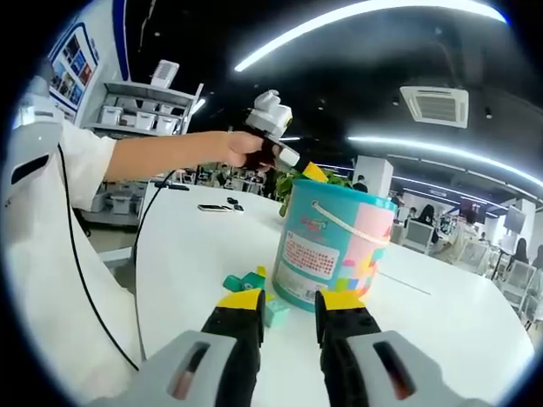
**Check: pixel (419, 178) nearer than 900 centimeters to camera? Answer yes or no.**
Yes

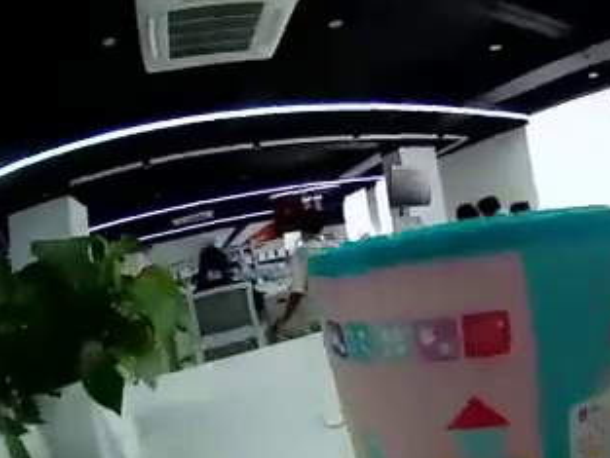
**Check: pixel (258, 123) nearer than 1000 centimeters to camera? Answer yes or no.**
Yes

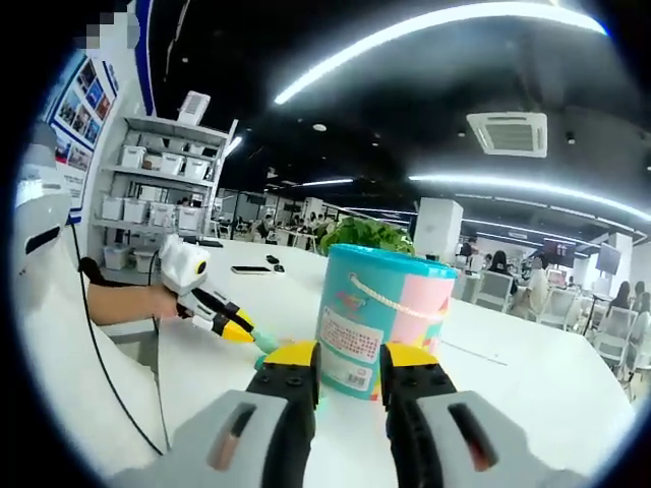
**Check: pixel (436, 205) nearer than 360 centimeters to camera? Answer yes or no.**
No

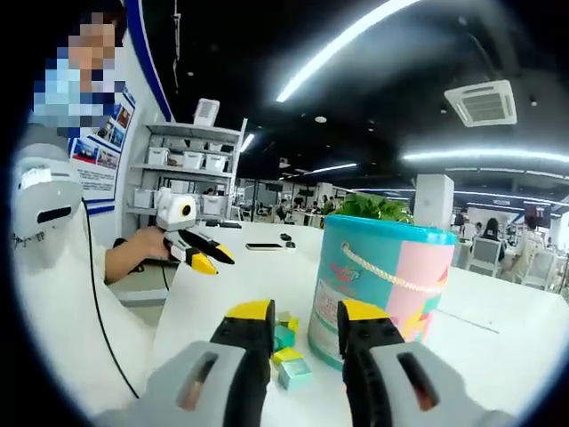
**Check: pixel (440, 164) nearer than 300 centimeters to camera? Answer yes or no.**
No

